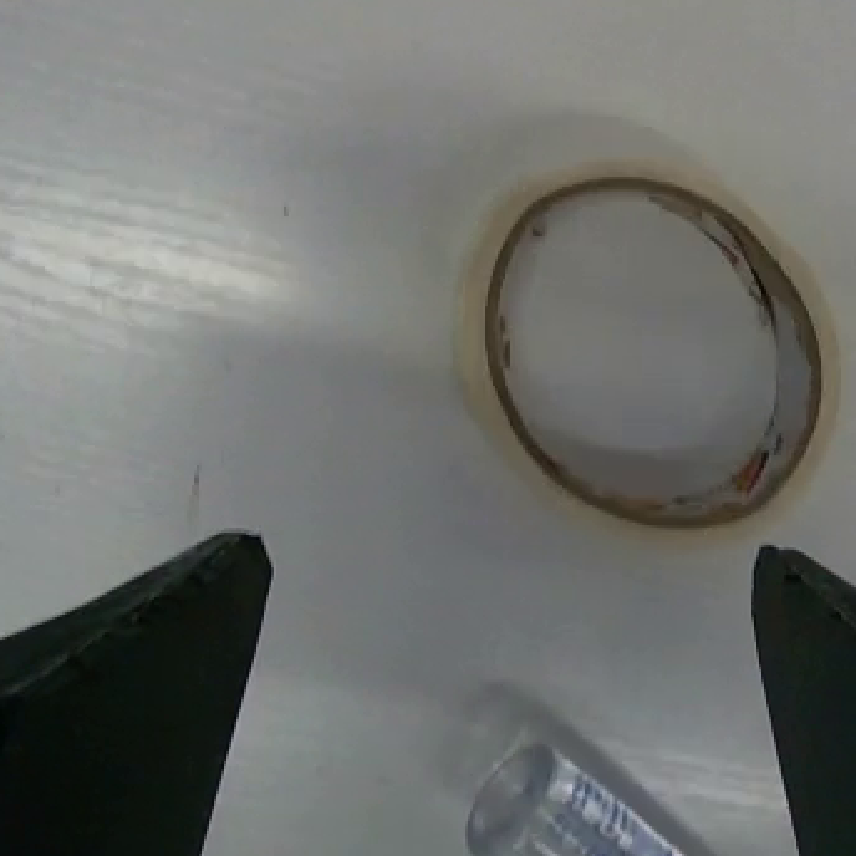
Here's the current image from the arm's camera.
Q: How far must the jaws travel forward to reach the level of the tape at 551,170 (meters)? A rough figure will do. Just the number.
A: 0.11
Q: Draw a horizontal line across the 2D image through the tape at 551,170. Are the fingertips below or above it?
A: below
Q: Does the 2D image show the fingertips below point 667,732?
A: no
